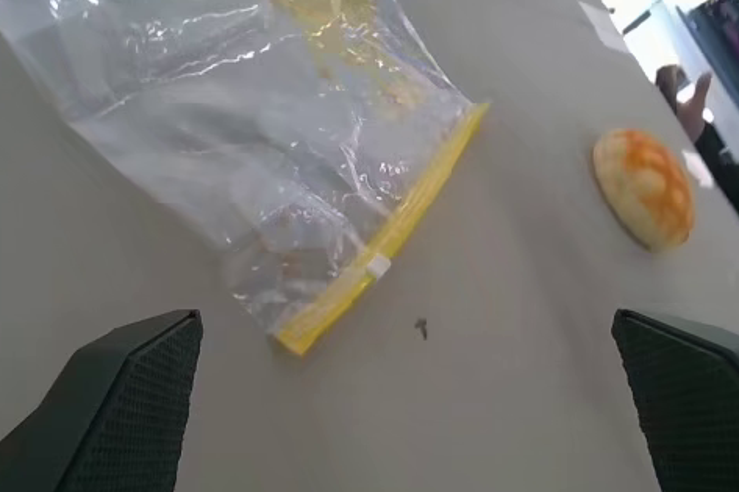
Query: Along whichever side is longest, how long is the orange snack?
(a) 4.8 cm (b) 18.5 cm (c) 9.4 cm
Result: c
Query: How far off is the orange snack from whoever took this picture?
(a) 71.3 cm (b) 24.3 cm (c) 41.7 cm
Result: c
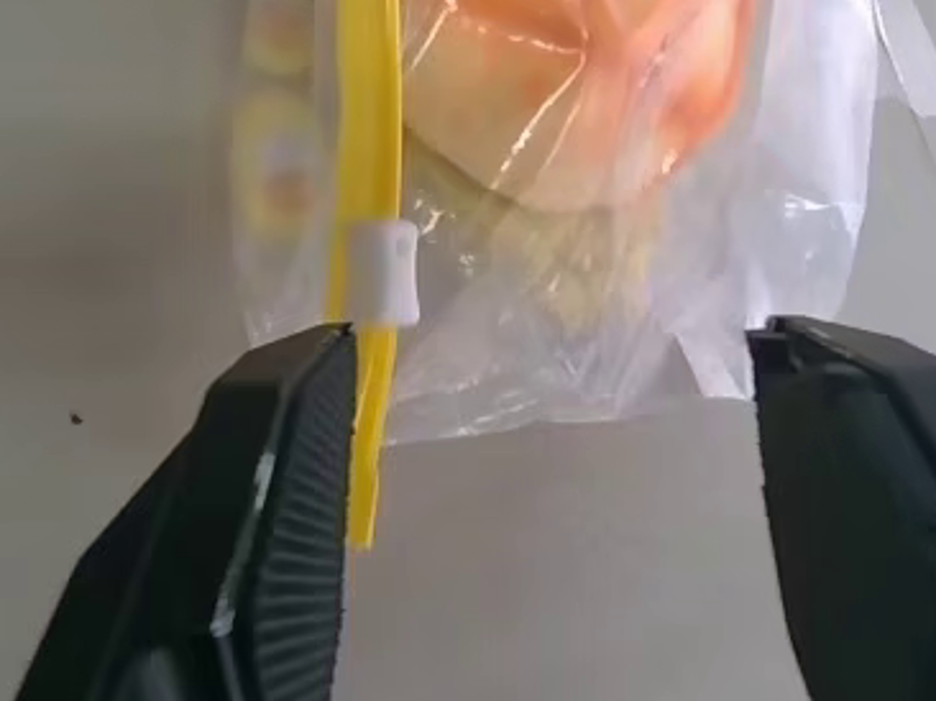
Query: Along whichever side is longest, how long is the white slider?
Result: 1.1 cm
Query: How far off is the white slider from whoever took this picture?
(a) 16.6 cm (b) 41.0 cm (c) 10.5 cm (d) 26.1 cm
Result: c
